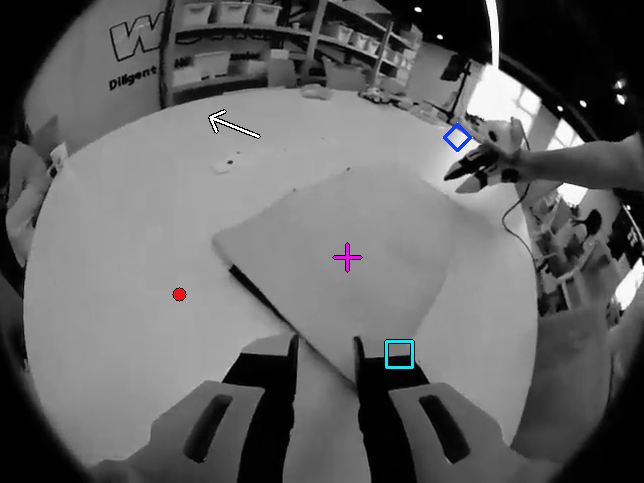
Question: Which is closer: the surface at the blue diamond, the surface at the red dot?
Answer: The surface at the red dot

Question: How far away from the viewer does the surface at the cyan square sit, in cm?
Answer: 8.6 centimeters

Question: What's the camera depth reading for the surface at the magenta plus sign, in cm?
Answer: 22.5 centimeters

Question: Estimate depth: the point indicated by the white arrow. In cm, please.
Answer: 44.8 centimeters

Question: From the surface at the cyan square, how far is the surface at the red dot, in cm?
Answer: 18.4 centimeters

